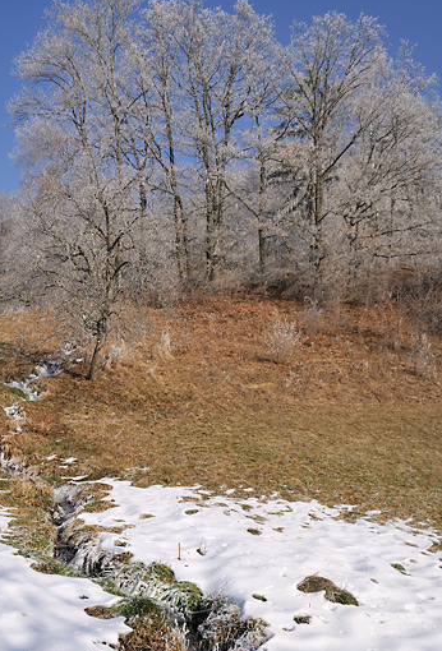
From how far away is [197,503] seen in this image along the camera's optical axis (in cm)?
721

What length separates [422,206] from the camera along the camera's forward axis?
25.4 m

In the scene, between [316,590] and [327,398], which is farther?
[327,398]

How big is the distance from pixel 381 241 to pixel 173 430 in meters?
17.0

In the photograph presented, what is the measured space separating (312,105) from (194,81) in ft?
18.1

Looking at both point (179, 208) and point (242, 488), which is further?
point (179, 208)

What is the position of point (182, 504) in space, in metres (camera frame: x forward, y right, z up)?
(7.08, -0.61, -2.84)

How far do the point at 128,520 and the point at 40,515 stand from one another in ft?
4.30

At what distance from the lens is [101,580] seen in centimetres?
474

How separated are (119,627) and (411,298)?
815 inches

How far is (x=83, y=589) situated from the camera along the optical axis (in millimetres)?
4396

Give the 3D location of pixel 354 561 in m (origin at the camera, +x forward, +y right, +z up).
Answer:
(5.62, 1.68, -2.96)

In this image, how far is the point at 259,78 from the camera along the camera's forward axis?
23.3 meters

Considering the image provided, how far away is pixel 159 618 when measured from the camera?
164 inches

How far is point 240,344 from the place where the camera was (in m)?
17.7

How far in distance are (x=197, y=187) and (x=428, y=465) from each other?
56.4 feet

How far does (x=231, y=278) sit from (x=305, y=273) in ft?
11.4

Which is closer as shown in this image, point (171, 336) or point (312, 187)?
point (171, 336)

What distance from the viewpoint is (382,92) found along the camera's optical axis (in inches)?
892

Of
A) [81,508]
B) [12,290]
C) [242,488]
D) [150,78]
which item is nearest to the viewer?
[81,508]

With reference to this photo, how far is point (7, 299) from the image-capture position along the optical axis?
12.9 m

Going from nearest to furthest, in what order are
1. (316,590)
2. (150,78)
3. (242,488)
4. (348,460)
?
1. (316,590)
2. (242,488)
3. (348,460)
4. (150,78)

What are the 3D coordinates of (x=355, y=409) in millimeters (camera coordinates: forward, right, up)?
(13832, 4007, -2522)
